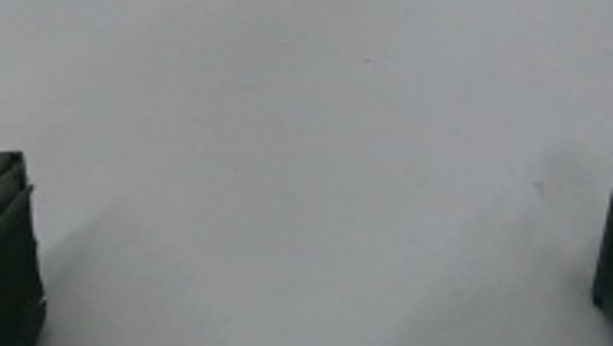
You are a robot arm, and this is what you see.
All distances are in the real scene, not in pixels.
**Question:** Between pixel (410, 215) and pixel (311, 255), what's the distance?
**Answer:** 0.6 inches

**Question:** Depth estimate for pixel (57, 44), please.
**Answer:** 4.9 inches

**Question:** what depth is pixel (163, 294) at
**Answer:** 4.0 inches

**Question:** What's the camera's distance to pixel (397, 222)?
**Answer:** 4.3 inches

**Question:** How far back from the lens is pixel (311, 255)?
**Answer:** 4.2 inches

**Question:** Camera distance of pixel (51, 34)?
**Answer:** 4.9 inches

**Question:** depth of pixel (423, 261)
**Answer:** 4.2 inches

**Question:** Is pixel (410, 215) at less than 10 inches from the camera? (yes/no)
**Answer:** Yes

